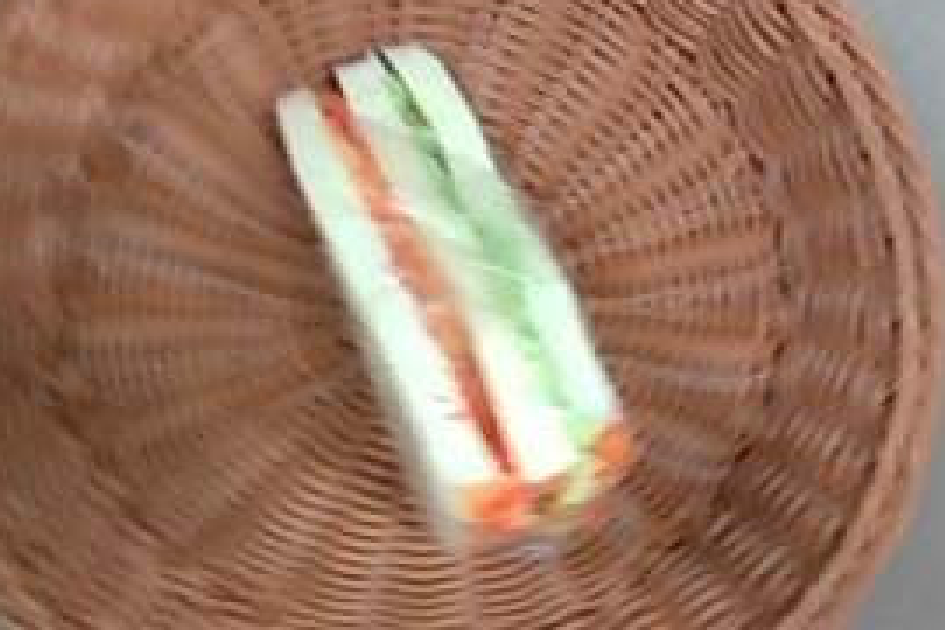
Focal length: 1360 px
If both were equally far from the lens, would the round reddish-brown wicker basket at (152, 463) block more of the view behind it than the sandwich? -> yes
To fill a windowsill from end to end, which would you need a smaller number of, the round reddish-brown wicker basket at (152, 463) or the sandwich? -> the round reddish-brown wicker basket
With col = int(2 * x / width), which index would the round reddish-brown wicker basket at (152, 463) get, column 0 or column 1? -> column 0
